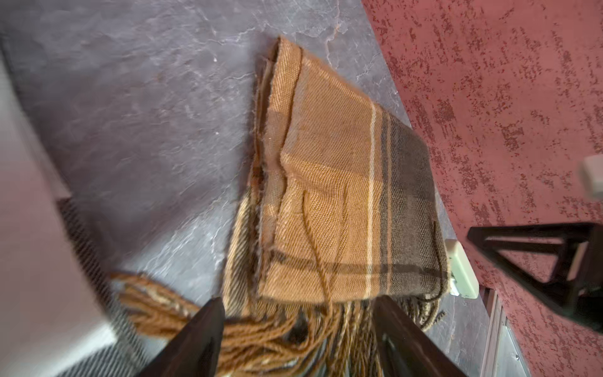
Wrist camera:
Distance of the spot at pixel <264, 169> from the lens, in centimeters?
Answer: Roughly 17.6cm
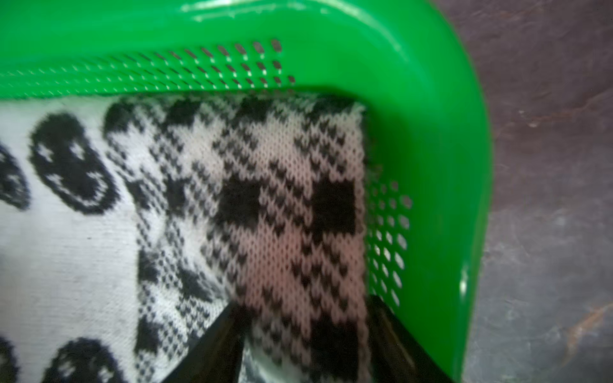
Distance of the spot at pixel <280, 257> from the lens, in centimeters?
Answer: Roughly 8.2cm
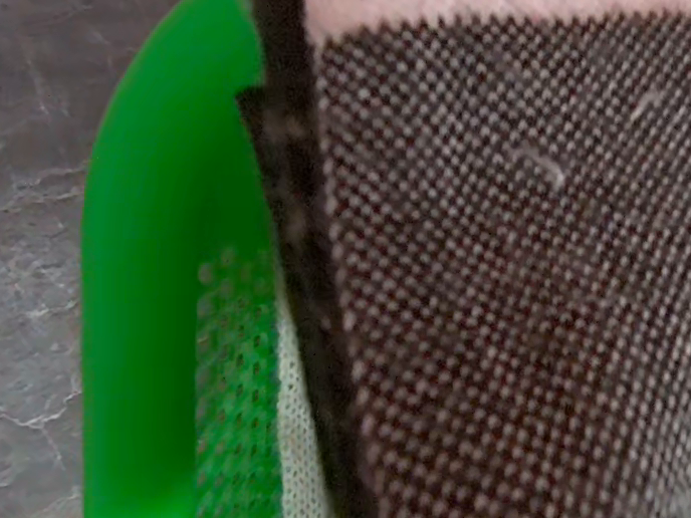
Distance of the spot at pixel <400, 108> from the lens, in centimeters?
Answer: Roughly 7.7cm
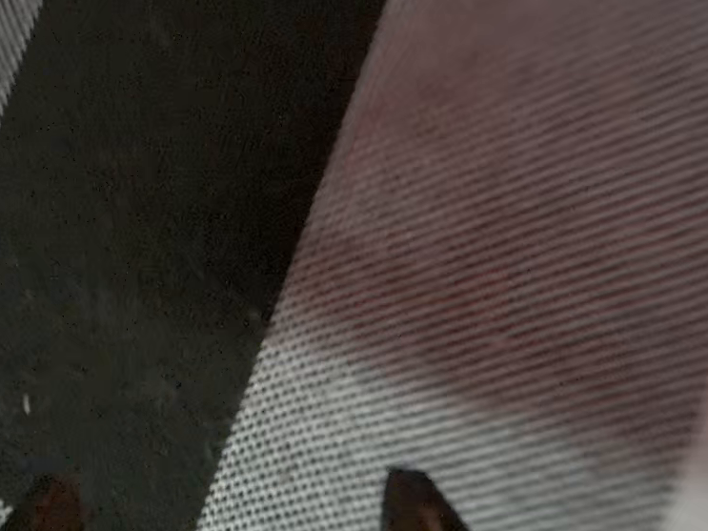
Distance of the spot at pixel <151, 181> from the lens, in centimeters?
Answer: Roughly 14.2cm
